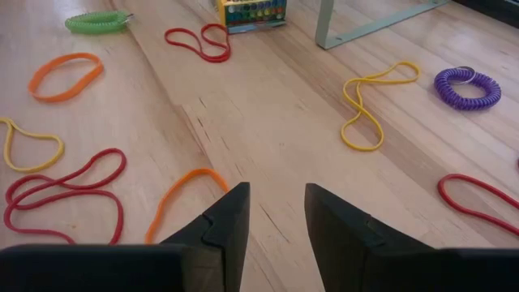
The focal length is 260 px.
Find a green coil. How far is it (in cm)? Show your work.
Location: (96, 23)
Opposite edges: (65, 22), (126, 22)
Size in the image = 126 - 65 = 61 px
Real size ≈ 6.4 cm
Depth = focal length * real size / size in the image = 260 * 6.4 / 61 = 27.3 cm
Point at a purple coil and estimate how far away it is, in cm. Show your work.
Location: (456, 74)
Opposite edges: (436, 89), (500, 89)
Size in the image = 500 - 436 = 64 px
Real size ≈ 5.3 cm
Depth = focal length * real size / size in the image = 260 * 5.3 / 64 = 21.5 cm
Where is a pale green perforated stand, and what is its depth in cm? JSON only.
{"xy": [327, 41], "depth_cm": 27.7}
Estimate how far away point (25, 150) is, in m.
0.188
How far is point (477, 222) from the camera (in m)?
0.160
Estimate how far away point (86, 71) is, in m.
0.244
